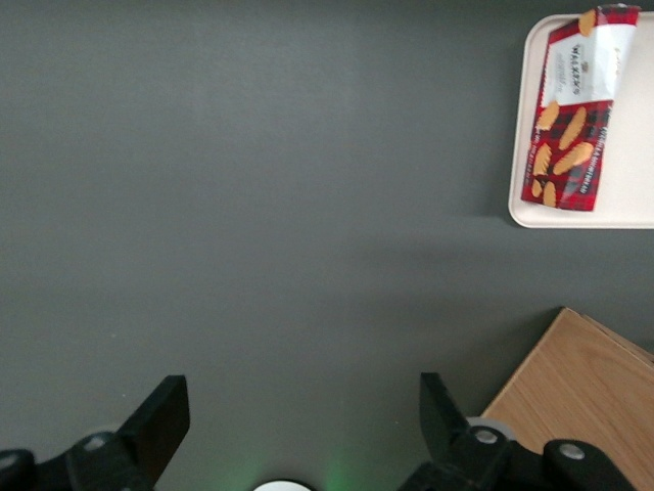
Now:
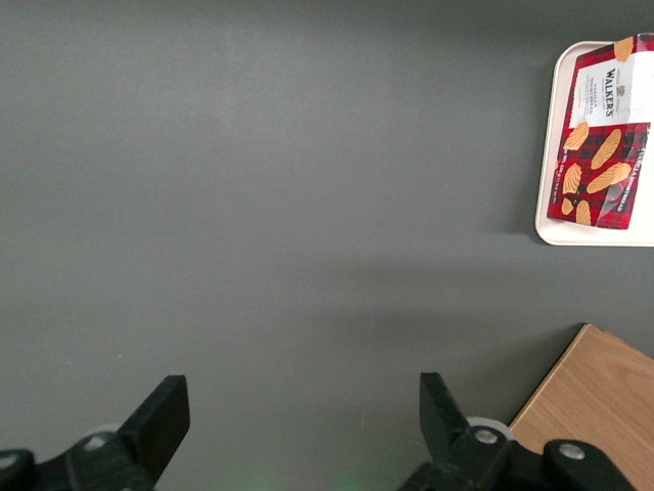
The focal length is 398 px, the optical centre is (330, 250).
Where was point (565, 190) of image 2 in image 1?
[536, 172]
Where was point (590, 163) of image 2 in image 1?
[558, 143]
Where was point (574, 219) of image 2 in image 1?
[542, 201]
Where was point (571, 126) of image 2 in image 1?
[543, 105]
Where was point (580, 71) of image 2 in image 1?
[551, 46]
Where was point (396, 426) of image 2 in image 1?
[375, 405]
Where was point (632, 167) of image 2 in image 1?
[594, 147]
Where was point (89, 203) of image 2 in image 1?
[76, 192]
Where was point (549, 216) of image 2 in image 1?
[522, 198]
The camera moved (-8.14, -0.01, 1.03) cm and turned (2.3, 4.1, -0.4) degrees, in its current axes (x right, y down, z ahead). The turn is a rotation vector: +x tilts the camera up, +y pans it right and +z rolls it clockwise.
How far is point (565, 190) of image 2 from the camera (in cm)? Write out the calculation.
Same point in image 1: (536, 172)
Lens distortion: small
Without the rotation = (536, 172) rotated by (-2.3, -4.1, 0.4) degrees = (500, 192)
Parallax in x = 500 - 565 = -65 px
Pixels from centre = 500 - 330 = 170 px
Depth = (focal length · move right - pixels from centre · move ahead) / parallax = (398 · (-8.14) - 170 · 1.03) / (-65) = (-3239.72 - 175.1) / (-65) = -3414.82 / (-65) = 52.5 cm
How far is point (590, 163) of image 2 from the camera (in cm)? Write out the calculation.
Same point in image 1: (558, 143)
Lens distortion: small
Without the rotation = (558, 143) rotated by (-2.3, -4.1, 0.4) degrees = (520, 165)
Parallax in x = 520 - 590 = -70 px
Pixels from centre = 520 - 330 = 190 px
Depth = (focal length · move right - pixels from centre · move ahead) / parallax = (398 · (-8.14) - 190 · 1.03) / (-70) = (-3239.72 - 195.7) / (-70) = -3435.42 / (-70) = 49.1 cm
